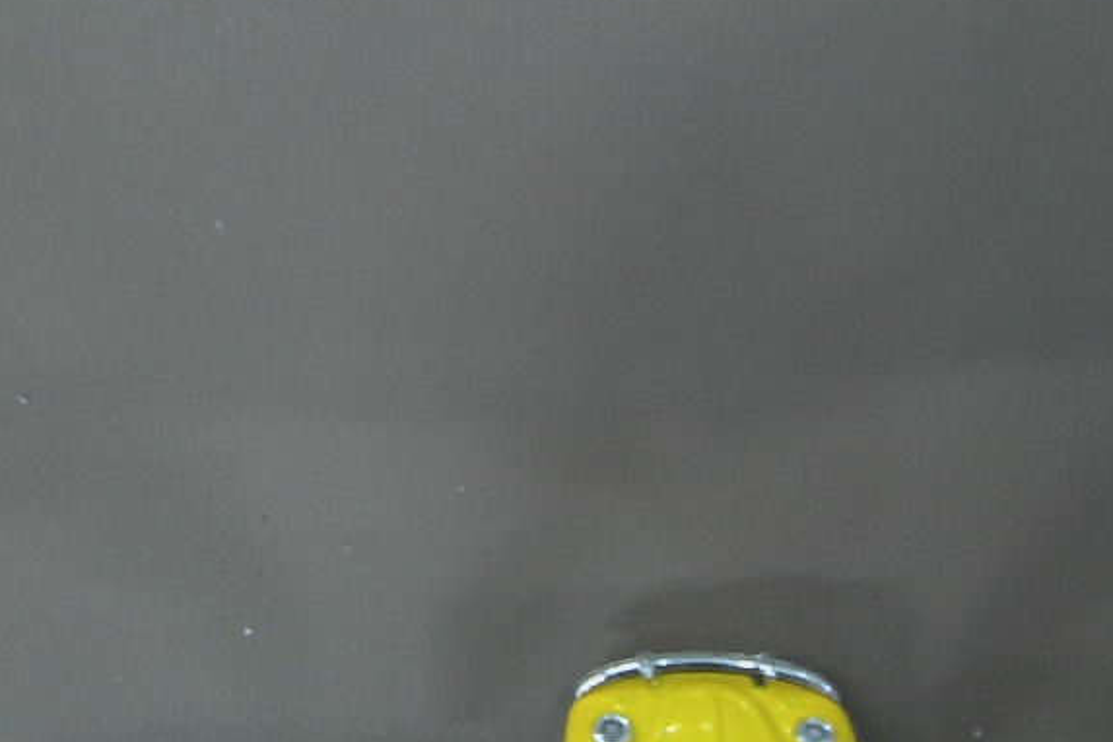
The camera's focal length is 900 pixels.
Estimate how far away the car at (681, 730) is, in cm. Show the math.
Physical size ≈ 4.5 cm
Opposite edges: (568, 730), (851, 730)
Size in pixels = 851 - 568 = 283 px
Depth = focal length · physical size / size in pixels = 900 · 4.5 / 283 = 14.3 cm
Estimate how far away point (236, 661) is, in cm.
16.1
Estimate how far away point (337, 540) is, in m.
0.16
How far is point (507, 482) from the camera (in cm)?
15.7
